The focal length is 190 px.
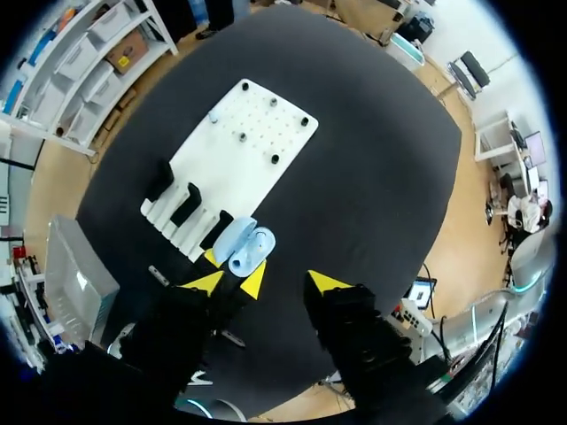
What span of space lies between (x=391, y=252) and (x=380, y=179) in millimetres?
130

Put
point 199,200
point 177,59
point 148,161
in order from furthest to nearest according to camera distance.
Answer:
point 177,59 → point 148,161 → point 199,200

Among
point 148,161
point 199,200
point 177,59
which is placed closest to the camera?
point 199,200

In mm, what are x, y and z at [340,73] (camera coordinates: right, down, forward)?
(137, -268, 288)

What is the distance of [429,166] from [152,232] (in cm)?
54.7

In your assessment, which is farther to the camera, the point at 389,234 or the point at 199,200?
the point at 389,234

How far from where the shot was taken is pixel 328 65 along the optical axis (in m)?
0.287

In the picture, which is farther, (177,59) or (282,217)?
(177,59)

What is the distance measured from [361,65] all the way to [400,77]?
11.4 centimetres

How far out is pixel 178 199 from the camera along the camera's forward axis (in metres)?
0.264

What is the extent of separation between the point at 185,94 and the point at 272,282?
0.365 m

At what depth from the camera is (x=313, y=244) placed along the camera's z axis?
27.3 cm

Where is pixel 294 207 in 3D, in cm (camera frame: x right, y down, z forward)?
(3.3, 0.2, 27.4)

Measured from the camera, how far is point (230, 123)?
0.271m

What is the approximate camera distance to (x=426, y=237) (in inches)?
10.93

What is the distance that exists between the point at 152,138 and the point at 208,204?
0.173 m

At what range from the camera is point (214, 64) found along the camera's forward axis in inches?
11.09

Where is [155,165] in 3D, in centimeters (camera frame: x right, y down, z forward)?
(-20.1, -7.1, 27.3)

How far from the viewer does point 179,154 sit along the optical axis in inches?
10.52

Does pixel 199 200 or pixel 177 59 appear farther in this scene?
pixel 177 59

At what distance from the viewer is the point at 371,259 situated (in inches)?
10.77

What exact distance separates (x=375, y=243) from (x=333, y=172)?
13.7 centimetres

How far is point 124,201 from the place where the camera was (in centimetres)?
26.8
